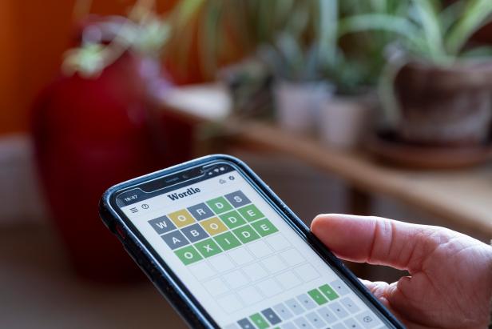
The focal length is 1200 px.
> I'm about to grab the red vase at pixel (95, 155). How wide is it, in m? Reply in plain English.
Edge to edge, the red vase at pixel (95, 155) spans 0.33 metres.
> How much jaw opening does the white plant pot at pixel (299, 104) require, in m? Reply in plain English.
The span of the white plant pot at pixel (299, 104) from edge to edge is 0.11 metres.
